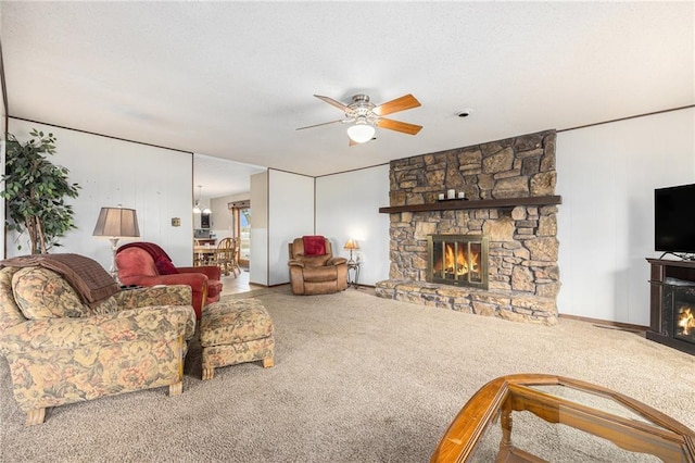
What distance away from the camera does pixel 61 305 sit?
5.65 ft

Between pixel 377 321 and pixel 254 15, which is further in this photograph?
pixel 377 321

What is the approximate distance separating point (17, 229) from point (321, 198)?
4767 millimetres

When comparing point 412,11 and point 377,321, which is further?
point 377,321

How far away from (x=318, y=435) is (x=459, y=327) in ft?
7.75

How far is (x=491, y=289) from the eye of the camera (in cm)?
428

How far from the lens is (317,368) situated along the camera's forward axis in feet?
7.73

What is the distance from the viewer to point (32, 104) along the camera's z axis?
3.02 m

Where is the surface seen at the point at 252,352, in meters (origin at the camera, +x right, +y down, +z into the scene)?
(-0.74, 0.95, 2.30)

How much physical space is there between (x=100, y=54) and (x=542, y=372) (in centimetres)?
419

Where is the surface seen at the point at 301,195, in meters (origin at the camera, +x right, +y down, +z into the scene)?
(-1.06, -0.83, 6.71)

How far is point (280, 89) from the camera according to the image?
8.95 feet

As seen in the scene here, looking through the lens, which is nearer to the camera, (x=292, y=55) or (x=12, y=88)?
(x=292, y=55)

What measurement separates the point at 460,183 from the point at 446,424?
374 cm

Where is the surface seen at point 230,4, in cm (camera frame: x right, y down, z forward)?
(-69, -133, 172)

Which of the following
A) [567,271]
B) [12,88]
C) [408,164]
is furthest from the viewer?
[408,164]

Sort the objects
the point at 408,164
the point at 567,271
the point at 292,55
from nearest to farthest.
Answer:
the point at 292,55, the point at 567,271, the point at 408,164

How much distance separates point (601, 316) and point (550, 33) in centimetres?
336

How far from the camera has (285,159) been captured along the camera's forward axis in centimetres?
534

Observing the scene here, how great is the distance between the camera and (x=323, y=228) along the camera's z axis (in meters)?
6.79

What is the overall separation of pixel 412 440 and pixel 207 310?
1843 mm

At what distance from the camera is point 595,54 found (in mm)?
2203

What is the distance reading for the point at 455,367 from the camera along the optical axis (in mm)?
2389
